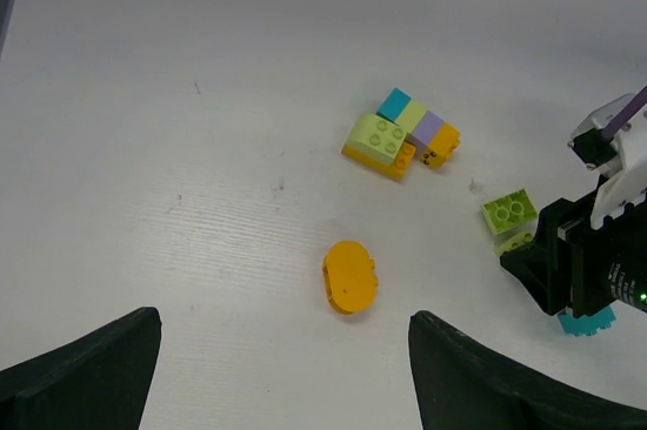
If the centre marker had to be moved to sit on the lime-green rectangular brick near <515, 241>, should the marker go right or left?
Right.
If a tool sits on the right side of the lime-green rectangular brick near <515, 241> in the camera's view and pushes it sideways, will the lime-green rectangular brick near <515, 241> move away from the gripper?
No.
Drag the lime green brick near <509, 212> horizontally toward the nearest side edge of the frame. Which of its sides is at the front, left or right?
Right.
